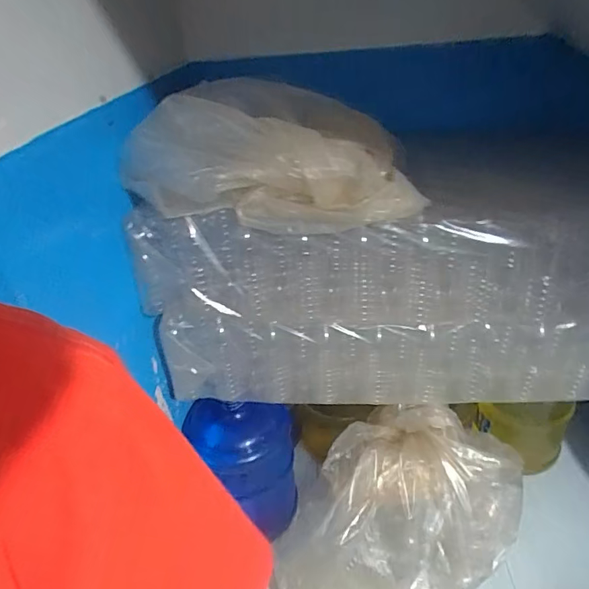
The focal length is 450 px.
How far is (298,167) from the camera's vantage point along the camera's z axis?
69.5cm

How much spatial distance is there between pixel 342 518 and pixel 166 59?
1.227 meters

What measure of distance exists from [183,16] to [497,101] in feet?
2.565

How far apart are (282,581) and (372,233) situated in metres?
0.806

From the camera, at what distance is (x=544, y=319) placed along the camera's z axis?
0.853 meters

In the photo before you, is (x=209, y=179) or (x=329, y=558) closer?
(x=209, y=179)

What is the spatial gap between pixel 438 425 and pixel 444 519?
0.734 feet

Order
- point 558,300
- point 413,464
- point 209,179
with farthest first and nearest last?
point 413,464 → point 558,300 → point 209,179

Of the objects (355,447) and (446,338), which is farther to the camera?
(355,447)

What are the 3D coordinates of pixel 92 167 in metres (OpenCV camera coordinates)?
(-0.345, -0.216, 0.762)

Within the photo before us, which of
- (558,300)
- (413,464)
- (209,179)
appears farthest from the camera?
(413,464)

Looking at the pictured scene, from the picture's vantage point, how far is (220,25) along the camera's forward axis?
3.441ft

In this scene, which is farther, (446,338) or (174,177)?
(446,338)

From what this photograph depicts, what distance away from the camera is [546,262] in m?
0.769

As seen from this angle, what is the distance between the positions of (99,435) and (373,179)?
0.593 metres

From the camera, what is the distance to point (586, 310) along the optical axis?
2.624 ft

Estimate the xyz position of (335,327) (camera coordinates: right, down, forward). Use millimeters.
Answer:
(80, 63, 861)

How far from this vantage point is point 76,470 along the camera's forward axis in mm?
191

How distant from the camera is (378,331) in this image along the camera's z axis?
0.865 metres

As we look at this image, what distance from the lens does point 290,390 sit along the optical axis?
939mm

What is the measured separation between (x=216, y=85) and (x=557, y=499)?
134.4 centimetres

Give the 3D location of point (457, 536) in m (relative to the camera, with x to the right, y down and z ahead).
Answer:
(0.368, 0.547, 1.006)

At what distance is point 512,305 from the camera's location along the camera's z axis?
2.821 ft
